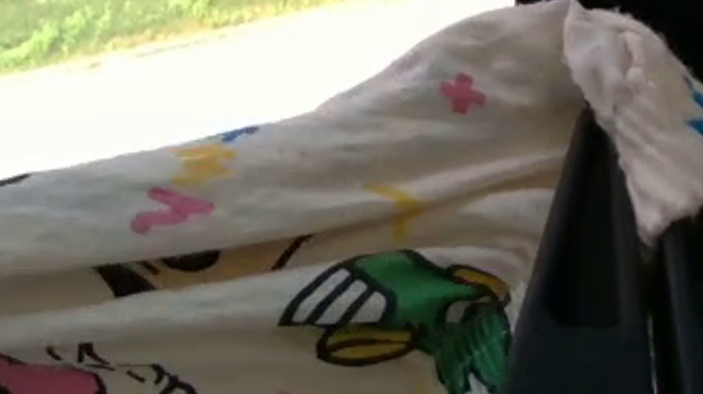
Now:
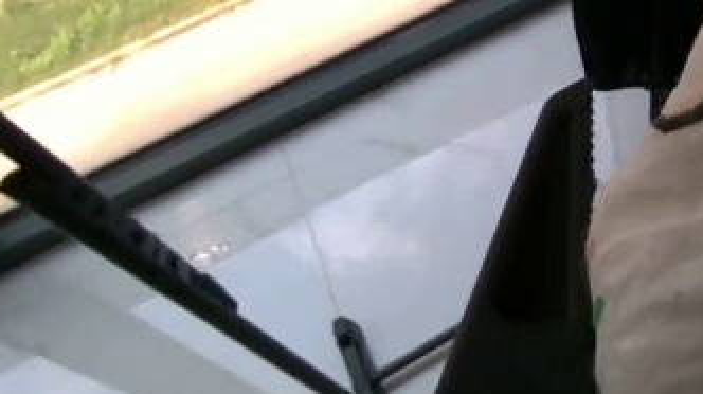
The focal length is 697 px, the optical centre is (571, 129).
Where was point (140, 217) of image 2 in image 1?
hidden
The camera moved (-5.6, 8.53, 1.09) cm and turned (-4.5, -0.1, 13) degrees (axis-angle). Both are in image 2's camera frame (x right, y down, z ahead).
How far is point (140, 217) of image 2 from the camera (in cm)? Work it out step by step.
In image 1: hidden, so can't triangulate
Depth ≈ 112.3 cm
